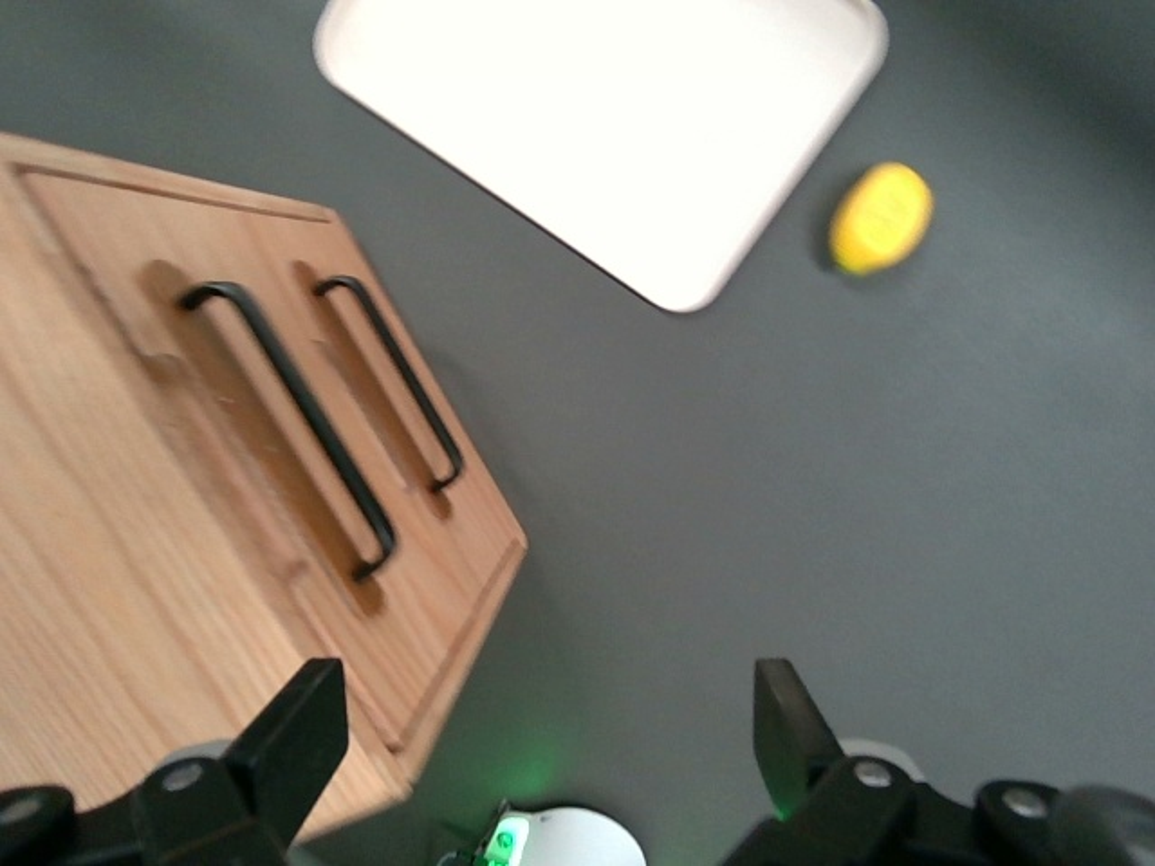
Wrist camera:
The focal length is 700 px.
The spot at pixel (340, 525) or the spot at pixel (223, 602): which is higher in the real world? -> The spot at pixel (223, 602)
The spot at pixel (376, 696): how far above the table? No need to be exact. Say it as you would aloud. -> Twelve inches
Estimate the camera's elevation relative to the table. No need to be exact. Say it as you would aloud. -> Twenty-three inches
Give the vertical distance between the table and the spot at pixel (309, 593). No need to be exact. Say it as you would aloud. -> Twelve inches
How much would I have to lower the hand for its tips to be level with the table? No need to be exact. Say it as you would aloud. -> Eighteen inches
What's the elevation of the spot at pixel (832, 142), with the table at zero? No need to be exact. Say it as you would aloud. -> Zero inches
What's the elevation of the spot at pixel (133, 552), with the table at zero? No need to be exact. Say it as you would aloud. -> Thirteen inches
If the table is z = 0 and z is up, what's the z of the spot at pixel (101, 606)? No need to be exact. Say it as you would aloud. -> Thirteen inches
